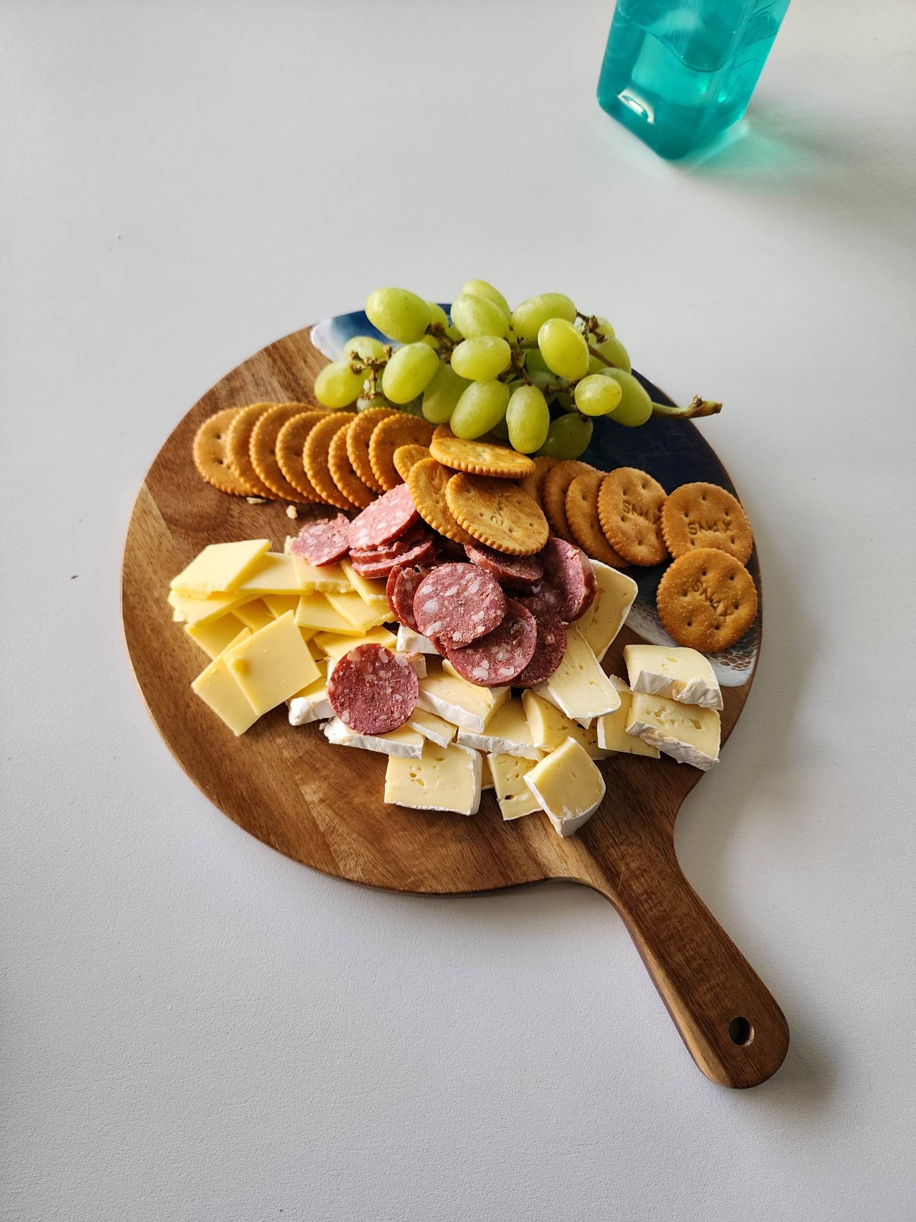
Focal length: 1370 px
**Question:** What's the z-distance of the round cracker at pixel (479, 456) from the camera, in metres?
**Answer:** 0.655 m

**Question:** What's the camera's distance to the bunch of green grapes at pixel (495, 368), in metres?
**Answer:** 0.651 m

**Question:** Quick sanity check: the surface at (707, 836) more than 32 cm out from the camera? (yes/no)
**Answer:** yes

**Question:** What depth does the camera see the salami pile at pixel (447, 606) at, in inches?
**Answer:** 24.4 in

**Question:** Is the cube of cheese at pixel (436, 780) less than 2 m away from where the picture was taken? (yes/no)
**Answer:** yes

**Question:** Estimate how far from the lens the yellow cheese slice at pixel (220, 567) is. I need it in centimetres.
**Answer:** 65.4 cm

